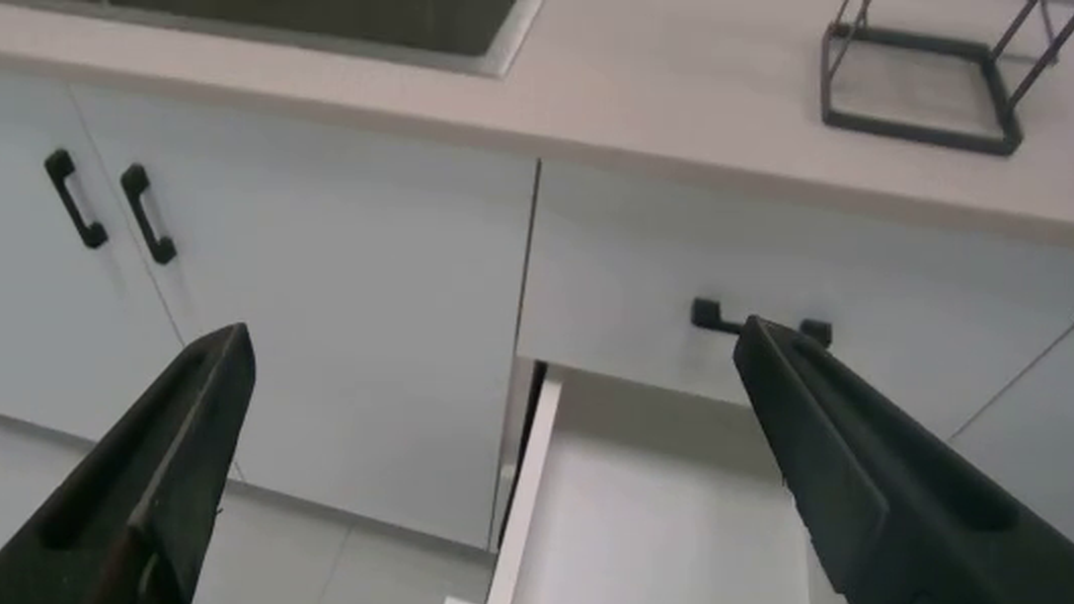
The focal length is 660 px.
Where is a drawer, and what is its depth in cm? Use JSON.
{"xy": [945, 305], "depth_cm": 46.0}
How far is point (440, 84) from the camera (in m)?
0.474
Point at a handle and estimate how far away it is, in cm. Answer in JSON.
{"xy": [134, 179], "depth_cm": 56.8}
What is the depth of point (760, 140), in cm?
44.4
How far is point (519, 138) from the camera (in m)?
0.440
